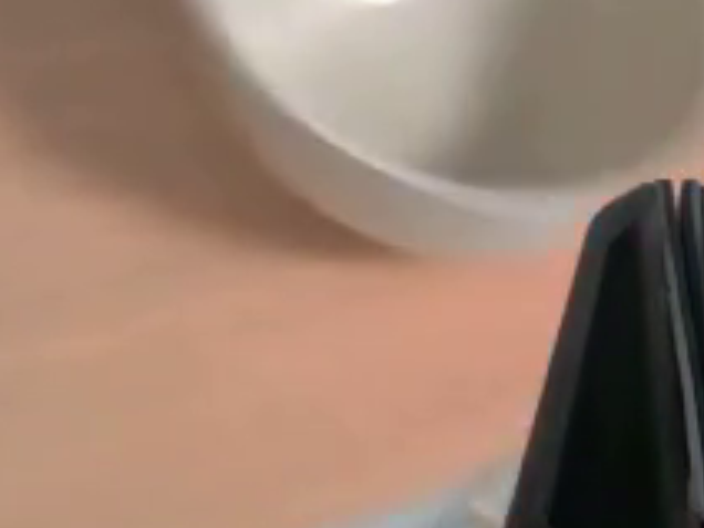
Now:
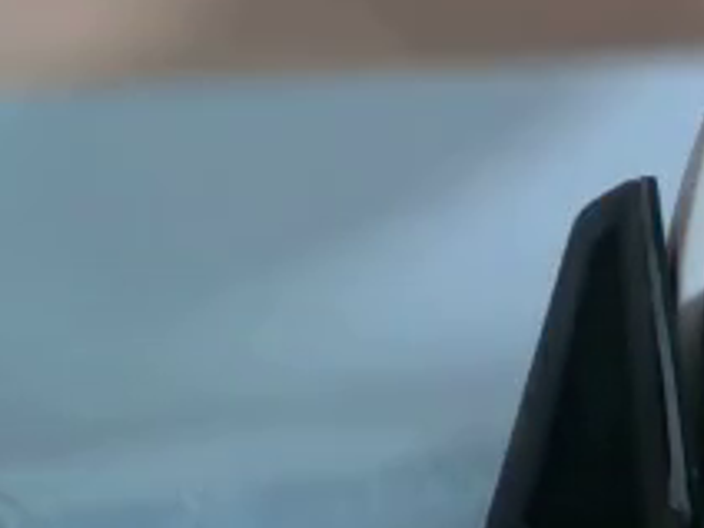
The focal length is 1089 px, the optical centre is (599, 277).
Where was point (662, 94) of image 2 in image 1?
out of view
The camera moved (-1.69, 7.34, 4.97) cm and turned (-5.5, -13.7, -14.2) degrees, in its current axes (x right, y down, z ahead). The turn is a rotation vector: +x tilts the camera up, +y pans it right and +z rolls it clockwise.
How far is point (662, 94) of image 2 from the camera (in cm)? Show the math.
Same point in image 1: out of view, so can't triangulate
Estimated depth ≈ 24.6 cm
